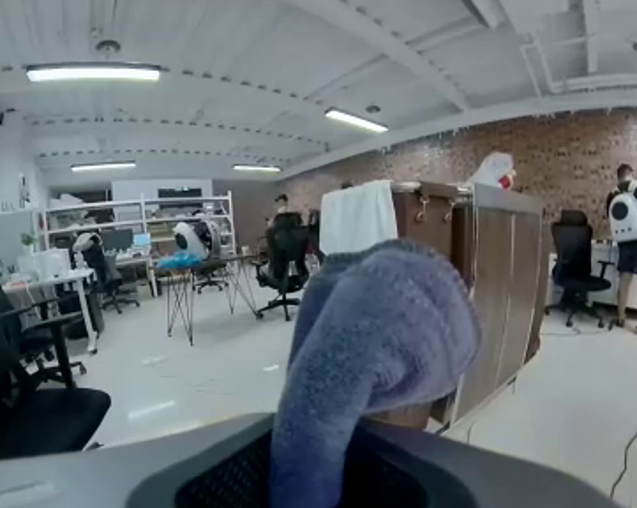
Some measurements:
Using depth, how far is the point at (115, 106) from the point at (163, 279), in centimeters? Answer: ~304.2 cm
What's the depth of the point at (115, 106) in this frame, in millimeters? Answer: ~2898 mm
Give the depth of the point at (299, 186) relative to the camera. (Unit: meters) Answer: ~6.528 m
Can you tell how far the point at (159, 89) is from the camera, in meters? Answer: ~2.798 m
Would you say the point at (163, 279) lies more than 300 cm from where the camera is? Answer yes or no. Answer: yes
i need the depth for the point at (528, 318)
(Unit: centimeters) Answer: ~111.3 cm
